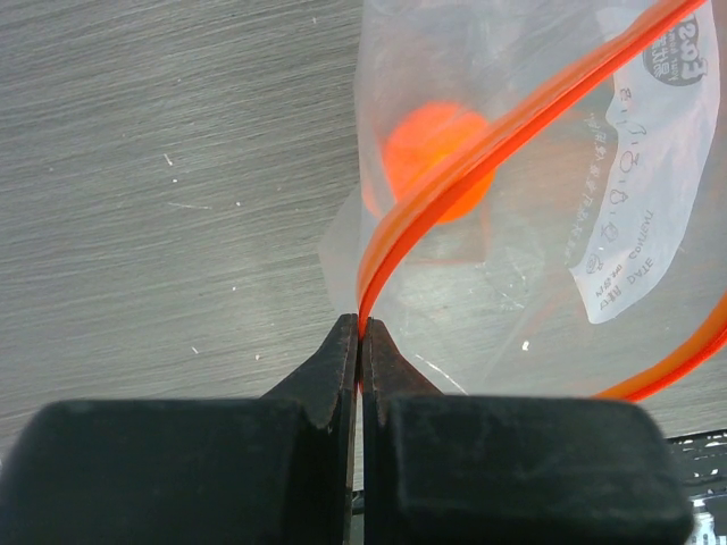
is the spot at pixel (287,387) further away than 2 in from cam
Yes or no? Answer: yes
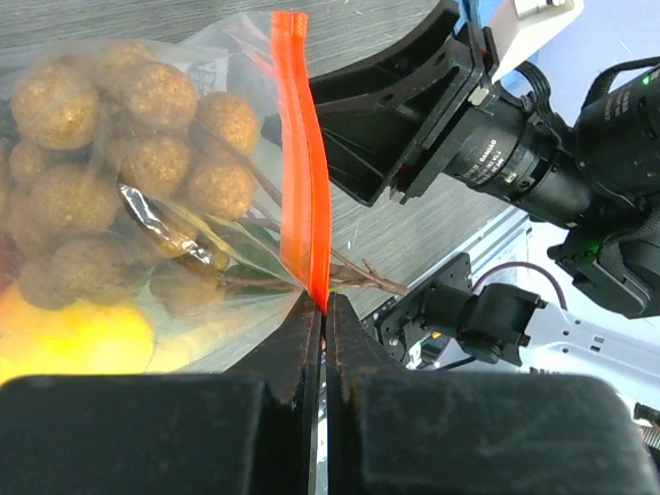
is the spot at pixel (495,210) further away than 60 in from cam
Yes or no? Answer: no
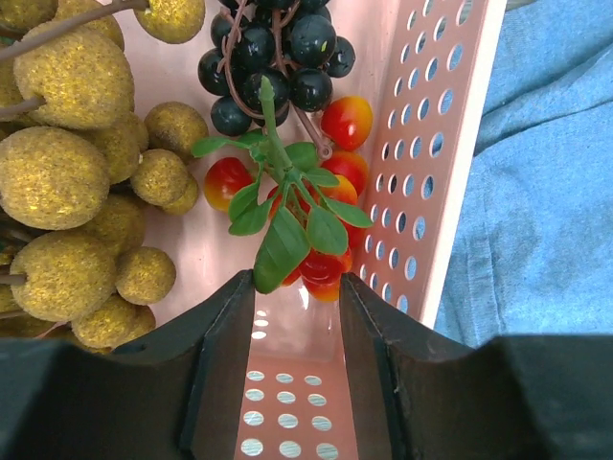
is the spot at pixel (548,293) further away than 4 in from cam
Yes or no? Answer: yes
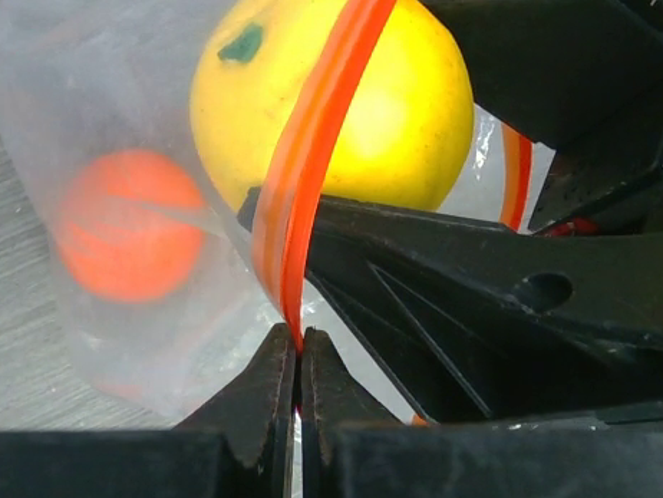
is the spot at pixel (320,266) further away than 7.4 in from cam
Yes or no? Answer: no
